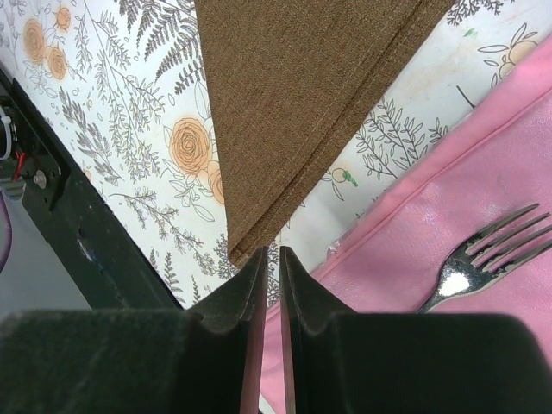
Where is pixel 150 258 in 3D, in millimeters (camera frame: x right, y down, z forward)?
(-108, 41, 291)

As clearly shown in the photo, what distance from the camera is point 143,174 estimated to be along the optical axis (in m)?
0.27

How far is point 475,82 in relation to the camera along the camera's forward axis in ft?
0.47

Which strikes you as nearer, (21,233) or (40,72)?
(40,72)

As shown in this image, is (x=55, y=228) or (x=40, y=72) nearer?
(x=40, y=72)

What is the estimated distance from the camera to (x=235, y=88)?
0.659 feet

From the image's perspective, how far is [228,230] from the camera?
23.0 centimetres

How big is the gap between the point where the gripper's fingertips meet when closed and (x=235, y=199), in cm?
8.0

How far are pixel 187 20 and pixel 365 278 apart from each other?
194 millimetres

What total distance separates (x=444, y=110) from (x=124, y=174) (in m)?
0.24

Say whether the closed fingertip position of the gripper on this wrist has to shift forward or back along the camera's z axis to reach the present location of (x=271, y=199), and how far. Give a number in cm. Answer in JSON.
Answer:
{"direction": "forward", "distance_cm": 5.6}

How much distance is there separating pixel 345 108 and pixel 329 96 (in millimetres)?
10

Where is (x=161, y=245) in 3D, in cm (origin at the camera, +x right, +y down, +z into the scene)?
(-9.5, 2.9, 28.0)

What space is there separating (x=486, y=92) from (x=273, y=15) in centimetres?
11.4

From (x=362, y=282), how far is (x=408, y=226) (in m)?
0.04

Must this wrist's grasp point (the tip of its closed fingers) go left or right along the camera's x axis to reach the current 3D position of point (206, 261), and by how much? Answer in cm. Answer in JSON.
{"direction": "left", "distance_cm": 5.1}

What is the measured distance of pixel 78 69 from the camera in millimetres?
290

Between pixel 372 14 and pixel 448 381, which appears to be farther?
pixel 372 14

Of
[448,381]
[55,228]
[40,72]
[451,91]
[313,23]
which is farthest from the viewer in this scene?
[55,228]

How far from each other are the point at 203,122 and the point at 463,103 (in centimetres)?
15.5

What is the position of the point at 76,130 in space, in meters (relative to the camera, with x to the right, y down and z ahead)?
(-0.185, -0.074, 0.310)

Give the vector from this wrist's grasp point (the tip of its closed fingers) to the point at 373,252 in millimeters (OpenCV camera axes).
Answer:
(51, 2, 24)

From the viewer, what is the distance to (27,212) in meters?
0.40

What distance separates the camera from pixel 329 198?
19.2 centimetres

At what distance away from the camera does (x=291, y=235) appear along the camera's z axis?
211mm

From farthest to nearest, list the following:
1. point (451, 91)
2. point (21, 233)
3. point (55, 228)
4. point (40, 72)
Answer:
point (21, 233) → point (55, 228) → point (40, 72) → point (451, 91)

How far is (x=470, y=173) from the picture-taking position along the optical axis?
0.14m
